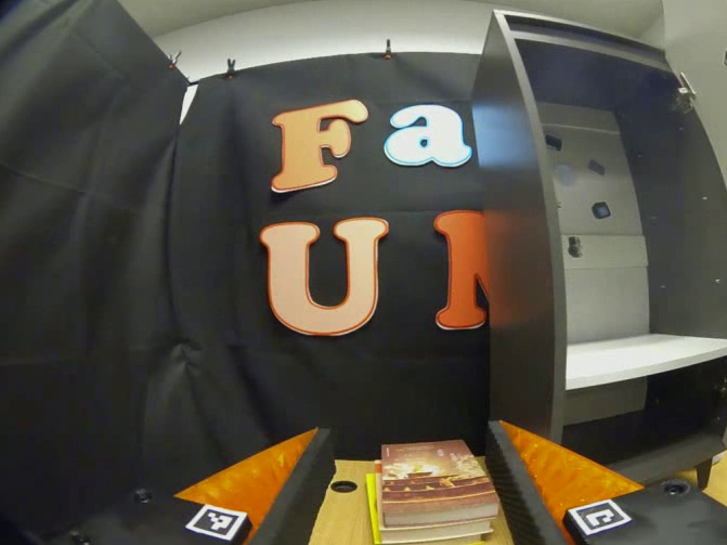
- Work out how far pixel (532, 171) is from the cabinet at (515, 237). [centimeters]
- About 13.1 cm.
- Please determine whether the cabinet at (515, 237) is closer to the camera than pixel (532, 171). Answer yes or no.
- No
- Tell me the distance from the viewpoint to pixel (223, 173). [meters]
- Looks like 0.913 m.
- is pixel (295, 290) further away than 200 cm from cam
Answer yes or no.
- No
